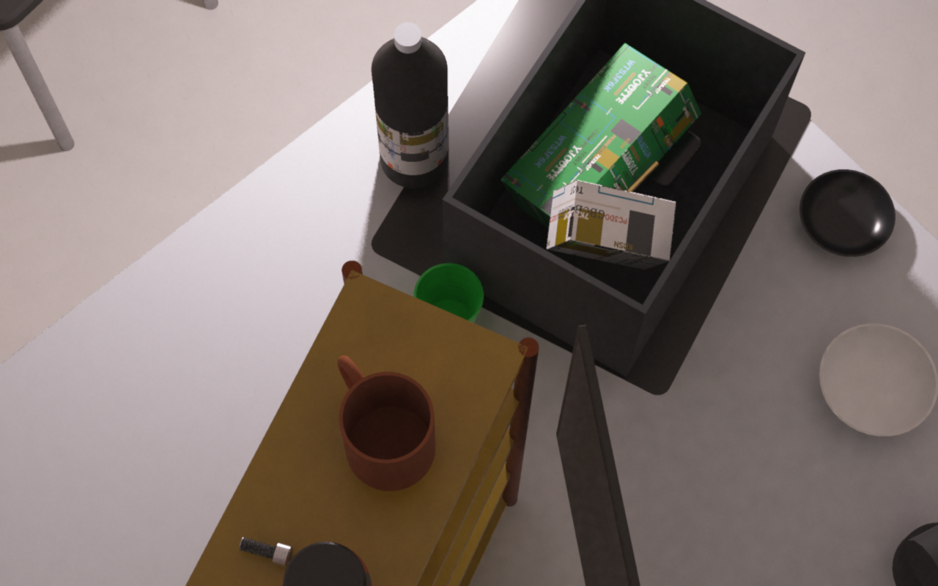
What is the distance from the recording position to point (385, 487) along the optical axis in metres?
1.384

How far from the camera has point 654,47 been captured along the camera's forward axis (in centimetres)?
208.3

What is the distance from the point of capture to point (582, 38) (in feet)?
6.685

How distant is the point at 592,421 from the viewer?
4.927ft

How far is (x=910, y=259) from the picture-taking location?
2.068m

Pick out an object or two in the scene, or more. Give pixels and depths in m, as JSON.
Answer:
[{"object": "cup", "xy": [451, 290], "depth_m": 2.020}, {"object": "bolt", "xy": [268, 551], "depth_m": 1.363}]

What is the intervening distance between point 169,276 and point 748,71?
753 millimetres

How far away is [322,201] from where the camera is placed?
2.090 m

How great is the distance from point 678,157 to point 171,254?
63.8 centimetres

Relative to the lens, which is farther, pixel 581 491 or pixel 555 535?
pixel 555 535

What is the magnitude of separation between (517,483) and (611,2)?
0.617 metres

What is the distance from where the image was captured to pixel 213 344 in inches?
79.56

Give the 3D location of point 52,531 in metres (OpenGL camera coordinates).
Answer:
(-0.487, -0.279, -1.937)

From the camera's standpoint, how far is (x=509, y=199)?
2088 mm

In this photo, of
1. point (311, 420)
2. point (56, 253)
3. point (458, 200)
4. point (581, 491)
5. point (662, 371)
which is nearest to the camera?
point (311, 420)

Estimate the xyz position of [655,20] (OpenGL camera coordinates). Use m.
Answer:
(0.229, 0.334, -2.029)

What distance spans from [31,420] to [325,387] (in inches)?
27.15

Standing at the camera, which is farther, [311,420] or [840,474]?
[840,474]
